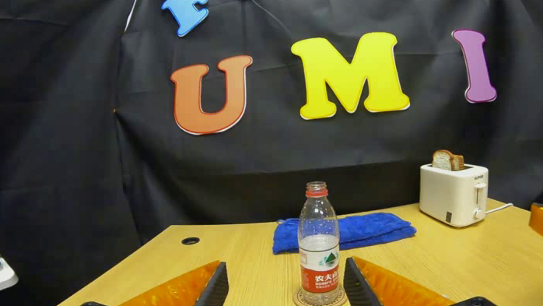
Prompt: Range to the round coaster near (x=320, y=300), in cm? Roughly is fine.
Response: 31 cm

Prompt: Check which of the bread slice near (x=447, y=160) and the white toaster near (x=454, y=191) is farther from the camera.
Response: the bread slice

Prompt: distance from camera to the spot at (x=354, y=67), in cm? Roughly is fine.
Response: 69 cm

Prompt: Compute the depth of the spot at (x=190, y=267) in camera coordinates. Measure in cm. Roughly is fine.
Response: 48 cm

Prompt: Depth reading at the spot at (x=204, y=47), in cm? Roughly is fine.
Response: 82 cm

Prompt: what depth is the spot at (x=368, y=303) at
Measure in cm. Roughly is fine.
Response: 9 cm

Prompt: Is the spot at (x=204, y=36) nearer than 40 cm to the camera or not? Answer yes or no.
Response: no

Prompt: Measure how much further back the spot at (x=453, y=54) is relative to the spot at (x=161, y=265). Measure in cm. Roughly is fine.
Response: 12 cm

